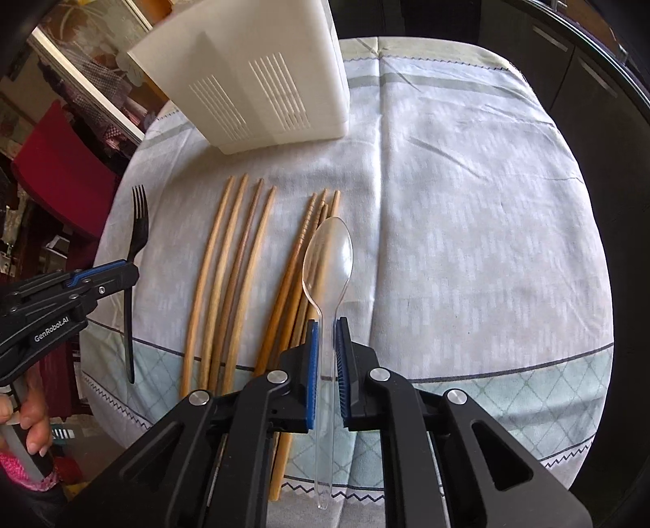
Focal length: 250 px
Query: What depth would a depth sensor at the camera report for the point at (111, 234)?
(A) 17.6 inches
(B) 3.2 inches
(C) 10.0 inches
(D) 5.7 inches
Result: C
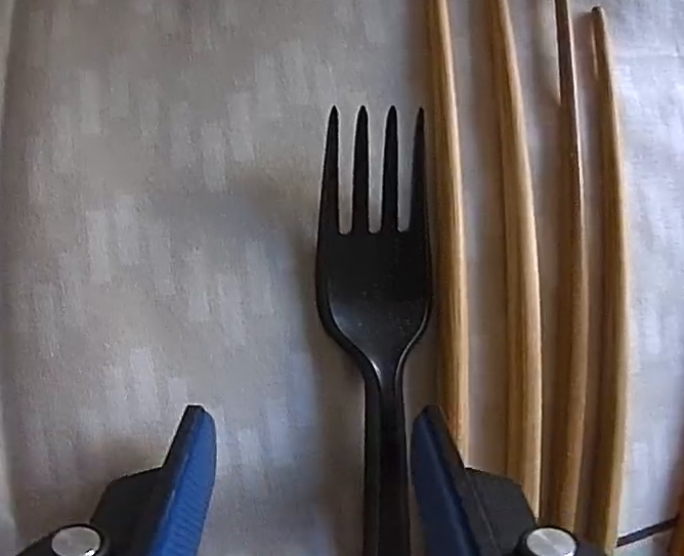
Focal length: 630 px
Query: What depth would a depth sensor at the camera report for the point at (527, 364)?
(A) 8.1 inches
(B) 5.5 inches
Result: B
